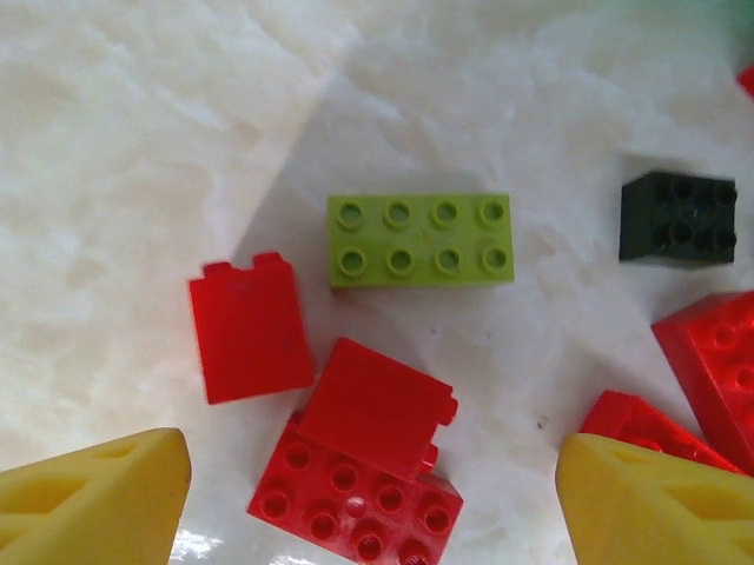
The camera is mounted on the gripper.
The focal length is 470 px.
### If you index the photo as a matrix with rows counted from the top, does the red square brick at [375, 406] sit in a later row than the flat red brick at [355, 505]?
no

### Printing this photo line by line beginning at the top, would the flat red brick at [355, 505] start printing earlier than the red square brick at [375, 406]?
no

